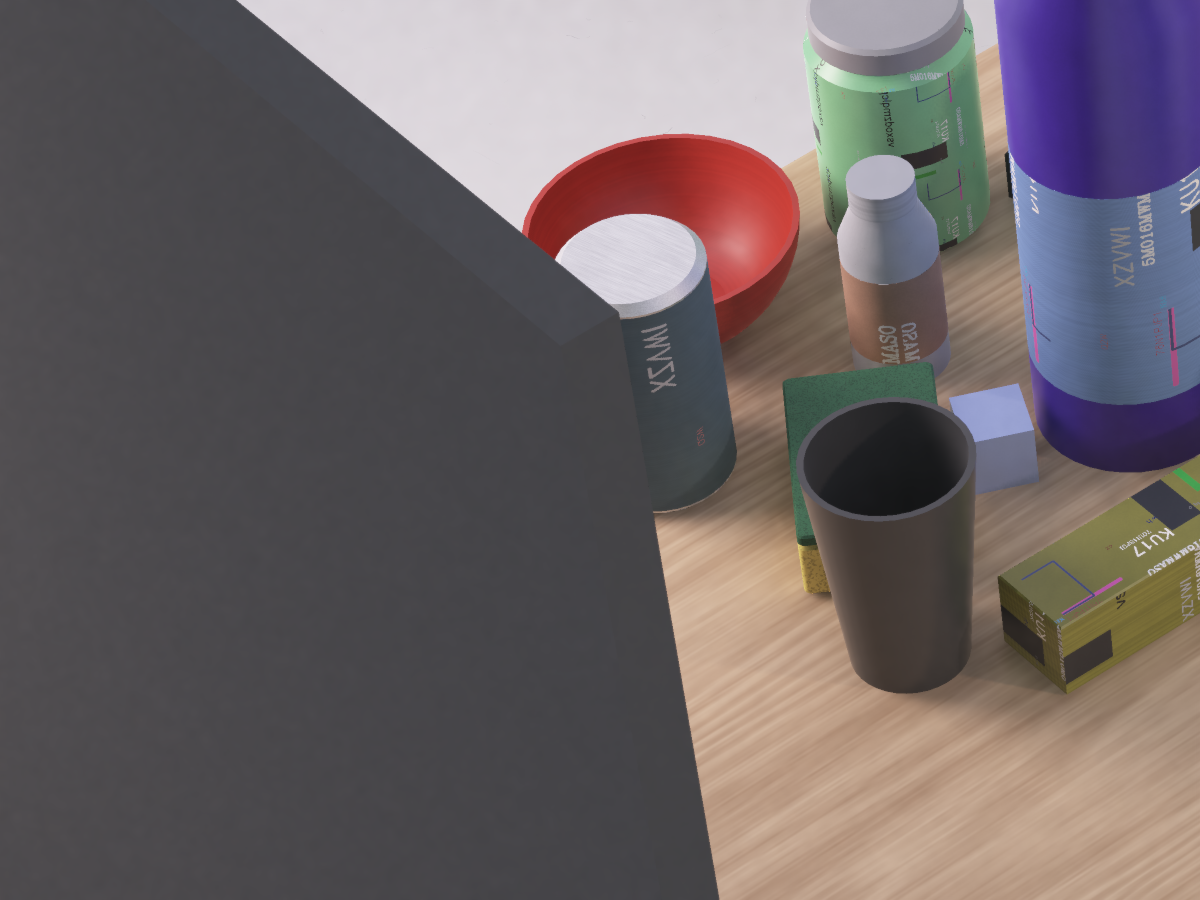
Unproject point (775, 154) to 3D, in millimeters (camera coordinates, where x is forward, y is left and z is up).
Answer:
(3350, -116, 196)

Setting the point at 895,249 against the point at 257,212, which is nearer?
the point at 257,212

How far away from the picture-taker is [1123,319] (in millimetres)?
2120

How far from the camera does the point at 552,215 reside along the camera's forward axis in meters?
2.293

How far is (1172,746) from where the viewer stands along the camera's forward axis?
205.9 centimetres

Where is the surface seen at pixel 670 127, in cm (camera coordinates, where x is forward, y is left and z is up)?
(338.5, -4.7, 21.6)

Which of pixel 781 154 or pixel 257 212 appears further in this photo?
pixel 781 154

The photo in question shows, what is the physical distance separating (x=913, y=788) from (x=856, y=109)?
0.339 meters

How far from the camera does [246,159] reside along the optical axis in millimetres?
1527

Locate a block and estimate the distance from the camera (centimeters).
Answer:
(999, 437), 216.2 centimeters

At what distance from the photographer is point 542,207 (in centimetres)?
228.5

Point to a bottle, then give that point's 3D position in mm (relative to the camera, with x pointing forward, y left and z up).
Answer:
(891, 269), at (2190, -126, 78)

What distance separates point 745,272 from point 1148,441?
0.227m

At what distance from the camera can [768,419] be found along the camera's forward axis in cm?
223.5

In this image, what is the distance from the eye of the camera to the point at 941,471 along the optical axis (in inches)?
81.88

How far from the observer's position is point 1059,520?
216.4 cm

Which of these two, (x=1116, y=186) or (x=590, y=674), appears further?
(x=1116, y=186)

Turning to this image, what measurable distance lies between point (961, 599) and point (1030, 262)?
155 millimetres

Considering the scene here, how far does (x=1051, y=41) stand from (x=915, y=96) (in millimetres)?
206
